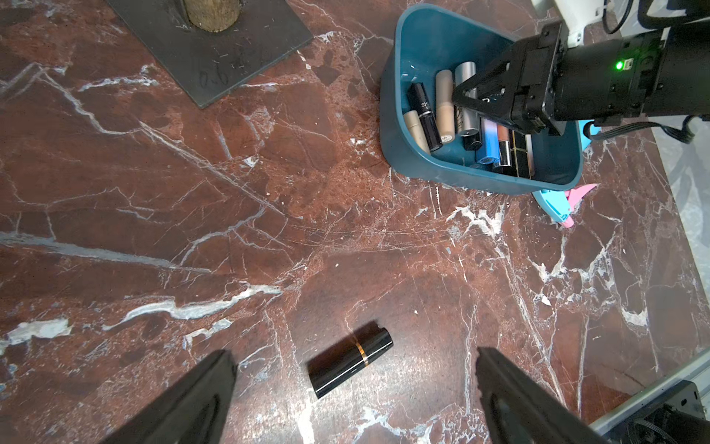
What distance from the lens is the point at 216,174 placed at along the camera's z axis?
22.3 cm

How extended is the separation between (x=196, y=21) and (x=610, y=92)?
35.7 cm

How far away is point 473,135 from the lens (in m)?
0.302

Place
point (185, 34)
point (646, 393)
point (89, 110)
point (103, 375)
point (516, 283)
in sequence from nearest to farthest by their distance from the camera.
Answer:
point (103, 375)
point (89, 110)
point (185, 34)
point (516, 283)
point (646, 393)

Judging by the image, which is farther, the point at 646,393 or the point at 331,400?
the point at 646,393

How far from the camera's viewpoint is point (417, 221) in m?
0.283

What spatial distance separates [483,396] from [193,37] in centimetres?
33.1

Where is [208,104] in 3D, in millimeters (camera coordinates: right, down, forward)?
(-136, -102, 229)

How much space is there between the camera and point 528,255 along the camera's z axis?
0.329 metres

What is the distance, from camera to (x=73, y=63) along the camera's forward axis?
202 mm

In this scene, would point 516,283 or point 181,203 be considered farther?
point 516,283

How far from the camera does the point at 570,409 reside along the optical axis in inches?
12.17

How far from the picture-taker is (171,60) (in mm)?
223

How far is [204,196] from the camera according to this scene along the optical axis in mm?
217

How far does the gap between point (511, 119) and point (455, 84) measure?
106 millimetres

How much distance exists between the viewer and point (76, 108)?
19.8 centimetres

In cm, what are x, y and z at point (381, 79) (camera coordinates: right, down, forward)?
(2.9, -14.9, 27.6)

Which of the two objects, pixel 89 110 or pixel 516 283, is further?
pixel 516 283

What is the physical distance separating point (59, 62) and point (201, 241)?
0.573ft

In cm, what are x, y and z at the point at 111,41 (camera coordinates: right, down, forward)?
(-21.1, -14.7, 21.3)

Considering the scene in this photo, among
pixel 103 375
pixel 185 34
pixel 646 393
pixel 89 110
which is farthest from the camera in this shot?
pixel 646 393

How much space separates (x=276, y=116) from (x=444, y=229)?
218 mm

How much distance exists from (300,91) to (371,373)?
0.906 ft
